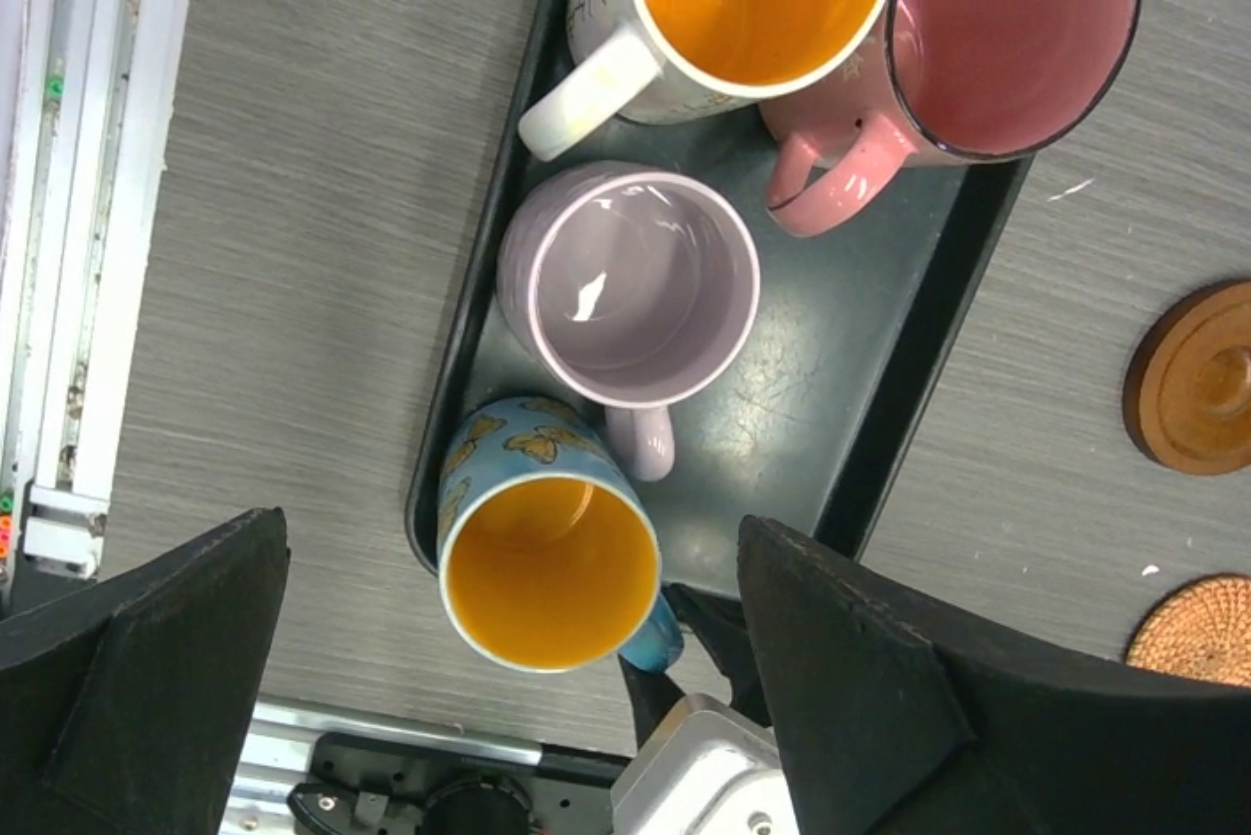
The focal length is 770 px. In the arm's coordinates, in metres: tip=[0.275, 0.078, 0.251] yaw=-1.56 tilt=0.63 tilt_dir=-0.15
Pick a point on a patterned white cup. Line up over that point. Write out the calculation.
Patterned white cup: pixel (732, 36)
Where the gripper would land: (463, 352)
Offset right in the picture: about 0.121 m
Offset up in the picture: about 0.139 m
Picture right, in the arm's axes = (cos(yaw), sin(yaw)) = (cos(-1.56), sin(-1.56)) = (0.011, -1.000)
Picture up, in the arm's axes = (-sin(yaw), cos(yaw)) = (1.000, 0.011)
Move = offset right * picture right + offset up * picture up = 0.121 * (0.011, -1.000) + 0.139 * (1.000, 0.011) = (0.140, -0.119) m
New position = tip + move = (0.275, 0.078) + (0.140, -0.119) = (0.415, -0.041) m
Length of the move = sqrt(0.140^2 + (-0.119)^2) = 0.184 m
Lined up to begin with (within 0.02 m)? 0.184 >= 0.02, so no
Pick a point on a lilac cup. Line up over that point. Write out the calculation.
Lilac cup: pixel (632, 287)
Where the gripper would land: (463, 352)
Offset right in the picture: about 0.082 m
Offset up in the picture: about 0.029 m
Picture right, in the arm's axes = (cos(yaw), sin(yaw)) = (cos(-1.56), sin(-1.56)) = (0.011, -1.000)
Picture up, in the arm's axes = (-sin(yaw), cos(yaw)) = (1.000, 0.011)
Move = offset right * picture right + offset up * picture up = 0.082 * (0.011, -1.000) + 0.029 * (1.000, 0.011) = (0.030, -0.082) m
New position = tip + move = (0.275, 0.078) + (0.030, -0.082) = (0.305, -0.004) m
Length of the move = sqrt(0.030^2 + (-0.082)^2) = 0.087 m
Lined up to begin with (within 0.02 m)? 0.087 >= 0.02, so no
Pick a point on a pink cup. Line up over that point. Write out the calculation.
Pink cup: pixel (999, 61)
Where the gripper would land: (463, 352)
Offset right in the picture: about 0.210 m
Offset up in the picture: about 0.121 m
Picture right, in the arm's axes = (cos(yaw), sin(yaw)) = (cos(-1.56), sin(-1.56)) = (0.011, -1.000)
Picture up, in the arm's axes = (-sin(yaw), cos(yaw)) = (1.000, 0.011)
Move = offset right * picture right + offset up * picture up = 0.210 * (0.011, -1.000) + 0.121 * (1.000, 0.011) = (0.123, -0.209) m
New position = tip + move = (0.275, 0.078) + (0.123, -0.209) = (0.398, -0.131) m
Length of the move = sqrt(0.123^2 + (-0.209)^2) = 0.243 m
Lined up to begin with (within 0.02 m)? 0.243 >= 0.02, so no
